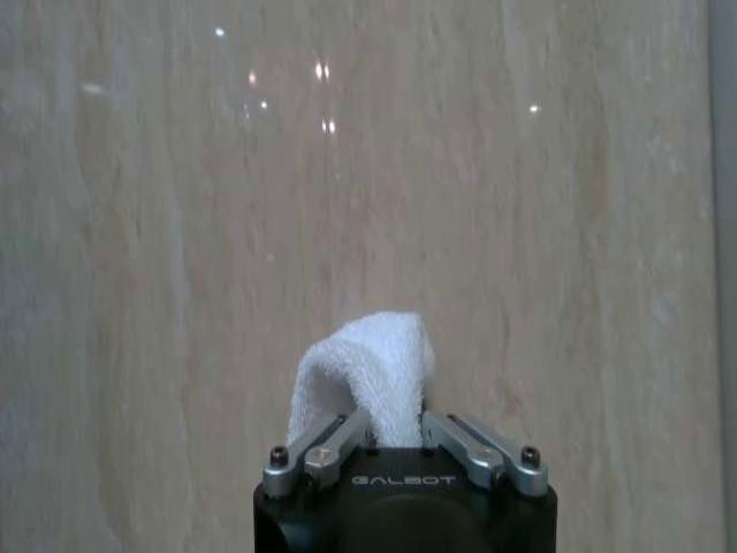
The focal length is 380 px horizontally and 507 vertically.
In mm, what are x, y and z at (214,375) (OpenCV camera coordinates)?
(-104, 45, 244)

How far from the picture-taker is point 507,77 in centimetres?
24.5

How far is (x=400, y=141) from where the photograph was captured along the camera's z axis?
0.245 meters

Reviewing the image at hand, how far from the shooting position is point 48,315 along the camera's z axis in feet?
0.797

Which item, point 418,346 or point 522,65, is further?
point 522,65

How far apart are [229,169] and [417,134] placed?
0.409 ft

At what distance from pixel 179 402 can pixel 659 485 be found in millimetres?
321

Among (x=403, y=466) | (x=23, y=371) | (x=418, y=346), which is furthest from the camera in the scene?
(x=23, y=371)

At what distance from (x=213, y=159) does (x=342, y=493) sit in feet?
0.632

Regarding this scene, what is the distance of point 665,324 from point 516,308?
0.100m

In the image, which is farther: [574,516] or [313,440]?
[574,516]

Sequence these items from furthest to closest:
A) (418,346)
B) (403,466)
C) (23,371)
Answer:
1. (23,371)
2. (418,346)
3. (403,466)

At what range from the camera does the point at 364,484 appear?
0.124 meters

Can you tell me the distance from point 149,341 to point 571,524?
0.295 meters

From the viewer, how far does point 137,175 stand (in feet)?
0.800

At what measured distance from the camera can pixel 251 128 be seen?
244mm

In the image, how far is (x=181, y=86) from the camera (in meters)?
0.244

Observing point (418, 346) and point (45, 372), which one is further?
point (45, 372)

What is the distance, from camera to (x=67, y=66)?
243 millimetres

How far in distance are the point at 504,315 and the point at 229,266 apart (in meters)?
0.183

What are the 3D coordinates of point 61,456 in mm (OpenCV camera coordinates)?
(-205, 86, 243)

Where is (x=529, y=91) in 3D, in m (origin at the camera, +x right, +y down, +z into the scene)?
(0.103, -0.095, 0.245)

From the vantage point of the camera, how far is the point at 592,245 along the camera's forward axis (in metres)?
0.246
